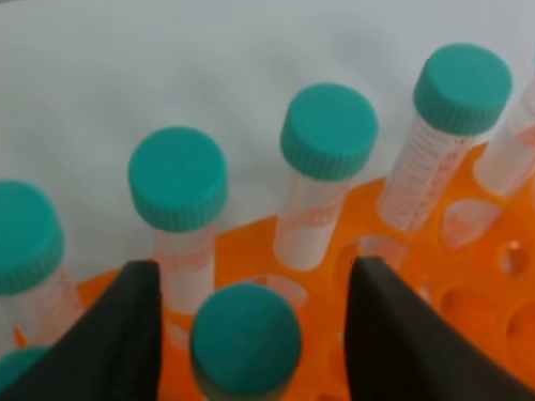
whats the distance to the test tube at <246, 350> from the gripper fingers
0.018 m
